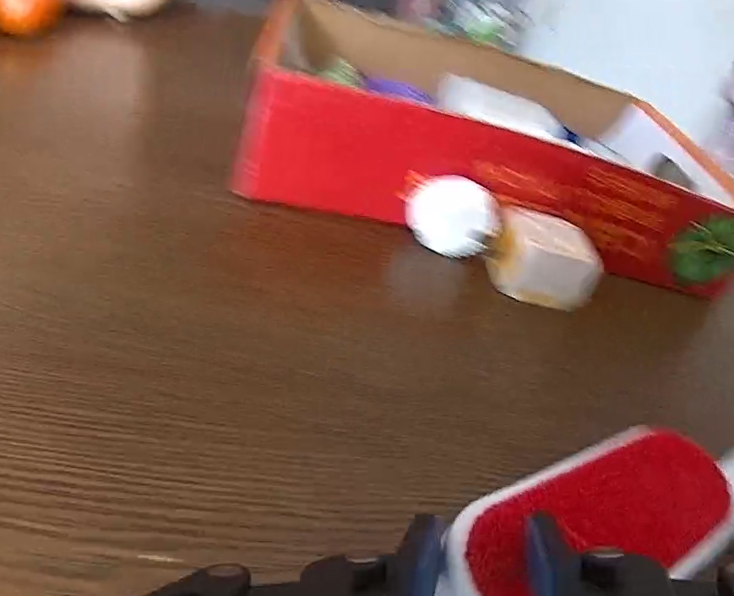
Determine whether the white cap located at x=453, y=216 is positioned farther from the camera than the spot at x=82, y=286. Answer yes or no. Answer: yes
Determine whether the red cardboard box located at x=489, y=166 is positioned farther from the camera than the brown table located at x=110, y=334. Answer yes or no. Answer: yes
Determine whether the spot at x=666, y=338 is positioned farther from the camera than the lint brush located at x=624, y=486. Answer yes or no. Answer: yes
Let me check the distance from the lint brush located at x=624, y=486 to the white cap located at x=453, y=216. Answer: 17 centimetres
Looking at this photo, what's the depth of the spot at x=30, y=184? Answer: 29 centimetres
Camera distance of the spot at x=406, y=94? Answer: 47 centimetres
